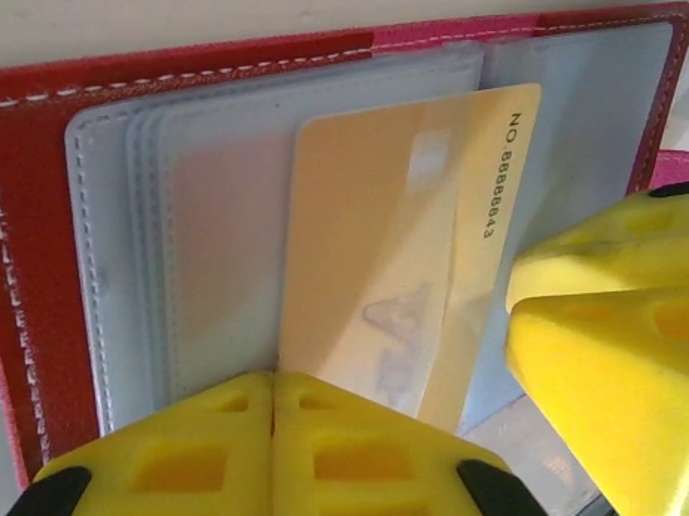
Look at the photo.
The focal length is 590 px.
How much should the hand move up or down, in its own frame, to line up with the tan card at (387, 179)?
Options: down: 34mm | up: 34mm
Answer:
up: 34mm
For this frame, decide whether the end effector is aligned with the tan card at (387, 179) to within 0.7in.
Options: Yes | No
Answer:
No
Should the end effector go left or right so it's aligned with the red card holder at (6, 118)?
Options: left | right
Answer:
left
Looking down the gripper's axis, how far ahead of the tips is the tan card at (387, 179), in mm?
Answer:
12mm
